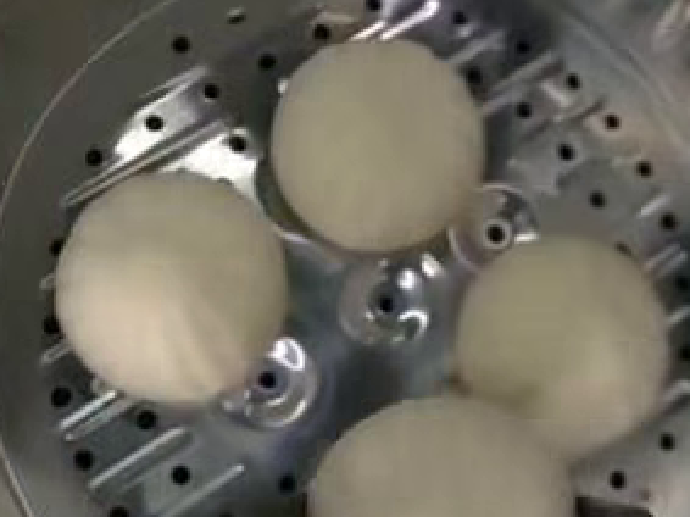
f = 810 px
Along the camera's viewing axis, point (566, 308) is 260 mm out.
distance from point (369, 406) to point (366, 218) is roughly 68 mm
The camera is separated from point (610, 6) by 304 mm.
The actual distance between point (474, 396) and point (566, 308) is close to 44 mm.
